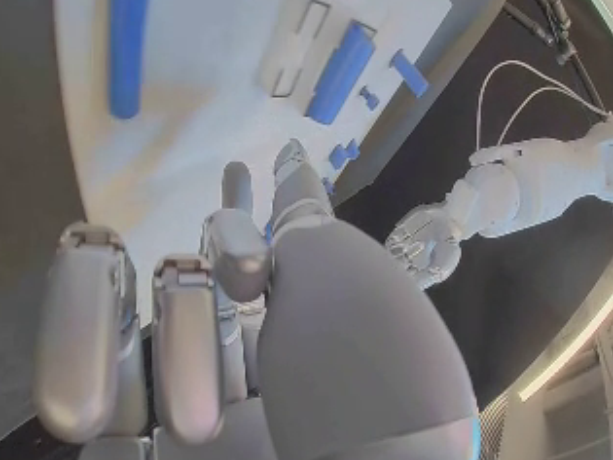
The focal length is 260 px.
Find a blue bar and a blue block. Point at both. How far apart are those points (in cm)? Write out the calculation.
Blue bar: pixel (415, 82), depth ≈ 23.1 cm
Blue block: pixel (355, 53), depth ≈ 14.8 cm
Gap in the image plane ≈ 9.3 cm
Depth gap = 23.1 − 14.8 = 8.3 cm
Total distance = √(gap in the image plane² + depth gap²) = √(9.3² + 8.3²) = 12.5 cm
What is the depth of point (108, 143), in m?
0.106
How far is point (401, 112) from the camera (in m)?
0.474
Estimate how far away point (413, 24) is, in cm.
22.6
